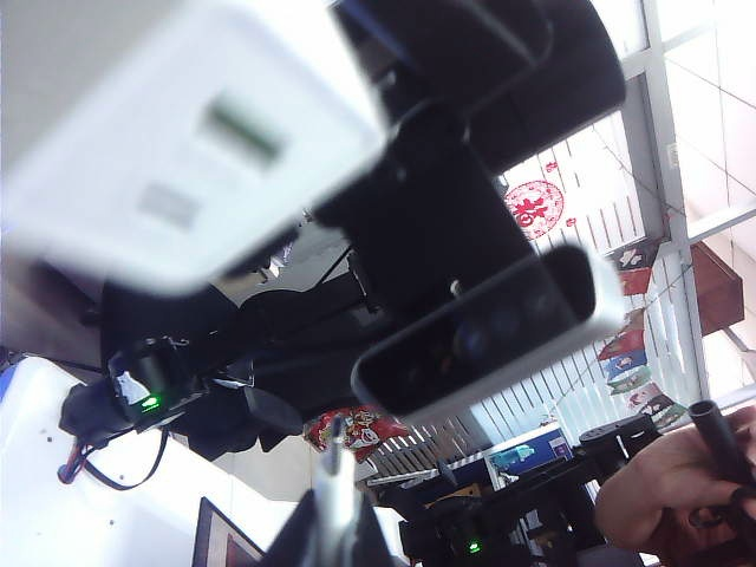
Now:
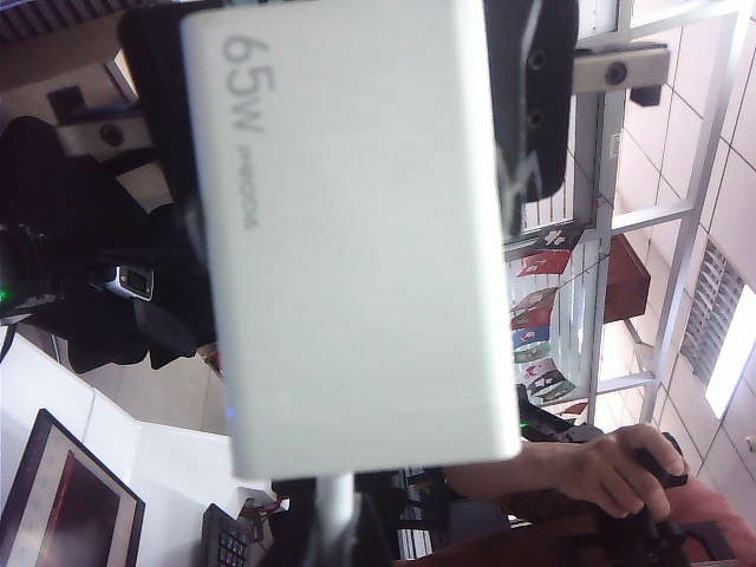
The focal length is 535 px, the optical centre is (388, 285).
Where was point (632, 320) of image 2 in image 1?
[732, 328]
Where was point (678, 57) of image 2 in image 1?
[718, 58]
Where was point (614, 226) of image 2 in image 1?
[691, 234]
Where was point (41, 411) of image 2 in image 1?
[203, 499]
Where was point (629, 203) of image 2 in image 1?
[701, 209]
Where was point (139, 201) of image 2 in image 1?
[232, 299]
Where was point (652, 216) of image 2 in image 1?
[729, 218]
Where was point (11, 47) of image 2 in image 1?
hidden
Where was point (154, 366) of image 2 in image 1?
[264, 450]
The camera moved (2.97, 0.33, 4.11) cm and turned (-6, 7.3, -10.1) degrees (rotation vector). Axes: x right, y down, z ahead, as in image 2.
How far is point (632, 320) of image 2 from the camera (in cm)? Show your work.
Same point in image 1: (732, 328)
Lens distortion: small
Corrected for the turn = (732, 328) rotated by (6, -7.3, 10.1) degrees = (634, 321)
Disparity in x = 634 - 632 = 2 px, too small to triangulate
Depth ≈ 361.0 cm
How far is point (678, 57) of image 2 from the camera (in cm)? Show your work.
Same point in image 1: (718, 58)
Lens distortion: small
Corrected for the turn = (718, 58) rotated by (6, -7.3, 10.1) degrees = (680, 64)
Disparity in y = 64 - 57 = 7 px, too small to triangulate
Depth ≈ 256.0 cm
